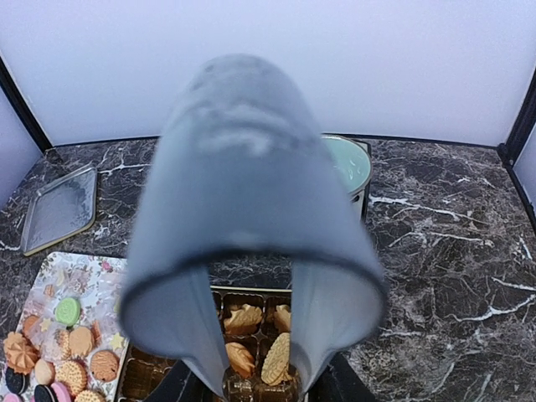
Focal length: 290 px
To line the tan round cookie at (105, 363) up with the gripper, the robot's other arm would have to move it in this image to the right.
Vertical direction in the photo, the tan round cookie to the square flower-patterned plate at (86, 278): up.
Horizontal centring requires the square flower-patterned plate at (86, 278) to move toward the right.
